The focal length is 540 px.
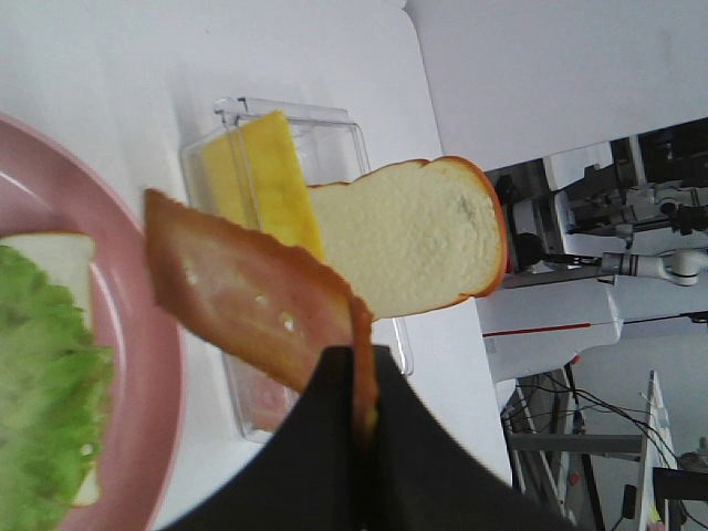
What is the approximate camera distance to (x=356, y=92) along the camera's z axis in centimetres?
51.2

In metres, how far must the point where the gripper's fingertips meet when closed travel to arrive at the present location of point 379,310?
0.257

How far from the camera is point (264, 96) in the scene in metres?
0.395

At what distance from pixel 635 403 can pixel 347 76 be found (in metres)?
2.911

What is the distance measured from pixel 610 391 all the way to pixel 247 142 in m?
3.063

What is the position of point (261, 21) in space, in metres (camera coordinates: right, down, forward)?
(-0.067, -0.164, 0.409)

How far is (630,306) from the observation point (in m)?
1.529

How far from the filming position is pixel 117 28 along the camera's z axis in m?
0.298

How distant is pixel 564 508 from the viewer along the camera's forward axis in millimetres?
2827

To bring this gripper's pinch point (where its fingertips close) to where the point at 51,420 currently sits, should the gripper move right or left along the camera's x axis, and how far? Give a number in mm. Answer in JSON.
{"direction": "left", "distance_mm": 110}

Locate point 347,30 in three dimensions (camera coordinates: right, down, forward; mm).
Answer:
(-4, -200, 519)

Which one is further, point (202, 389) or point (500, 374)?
point (500, 374)

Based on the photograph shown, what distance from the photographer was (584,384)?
2944 millimetres

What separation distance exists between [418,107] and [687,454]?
275.5 cm

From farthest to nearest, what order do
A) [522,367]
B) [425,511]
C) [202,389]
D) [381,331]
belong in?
1. [522,367]
2. [381,331]
3. [202,389]
4. [425,511]

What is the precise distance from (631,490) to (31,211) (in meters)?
1.732

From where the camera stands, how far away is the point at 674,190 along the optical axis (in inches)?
69.95

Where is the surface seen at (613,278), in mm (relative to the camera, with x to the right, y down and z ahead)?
(673, 95, 1416)

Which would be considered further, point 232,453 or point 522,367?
point 522,367

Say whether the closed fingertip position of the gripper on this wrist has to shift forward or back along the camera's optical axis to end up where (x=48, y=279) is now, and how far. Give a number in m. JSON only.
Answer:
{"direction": "forward", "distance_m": 0.092}

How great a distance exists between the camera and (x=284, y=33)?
16.96 inches

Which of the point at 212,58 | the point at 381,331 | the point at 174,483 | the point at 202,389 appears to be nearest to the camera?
the point at 174,483

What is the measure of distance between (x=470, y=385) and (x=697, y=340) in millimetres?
2591

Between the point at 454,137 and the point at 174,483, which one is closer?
the point at 174,483

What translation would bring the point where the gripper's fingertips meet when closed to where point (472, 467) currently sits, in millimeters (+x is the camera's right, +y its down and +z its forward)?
(16, -2, -48)

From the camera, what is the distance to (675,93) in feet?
1.812

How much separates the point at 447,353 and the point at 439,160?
28.1 cm
